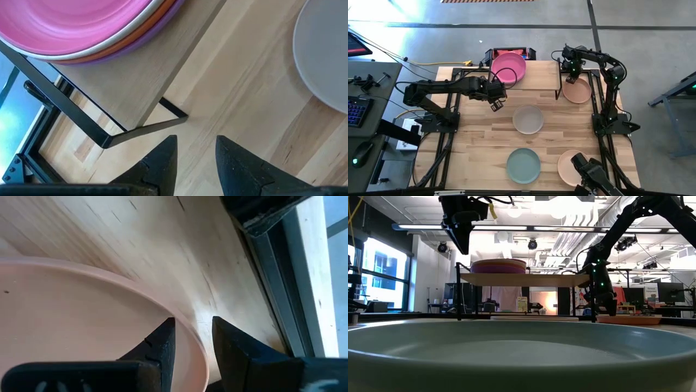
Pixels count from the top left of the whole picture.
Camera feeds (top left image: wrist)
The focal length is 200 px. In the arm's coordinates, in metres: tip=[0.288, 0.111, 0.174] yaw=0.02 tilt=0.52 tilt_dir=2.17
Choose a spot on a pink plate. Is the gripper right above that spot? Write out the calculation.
Pink plate: pixel (74, 23)
Where the gripper would land: (228, 133)
Offset right in the picture ≈ -0.087 m
Offset up in the picture ≈ 0.082 m
Picture right, in the arm's axes = (cos(yaw), sin(yaw)) = (cos(0.02), sin(0.02)) = (1.000, 0.020)
Picture up, in the arm's axes = (-sin(yaw), cos(yaw)) = (-0.020, 1.000)
Move = offset right × picture right + offset up × picture up = -0.087 × (1.000, 0.020) + 0.082 × (-0.020, 1.000) = (-0.089, 0.080) m
Goal = tip + move = (0.288, 0.111) + (-0.089, 0.080) = (0.199, 0.191) m
Distance to move = √((-0.089)² + 0.080²) = 0.120 m
Lined up (within 0.02 m)? 0.120 ≥ 0.02, so no
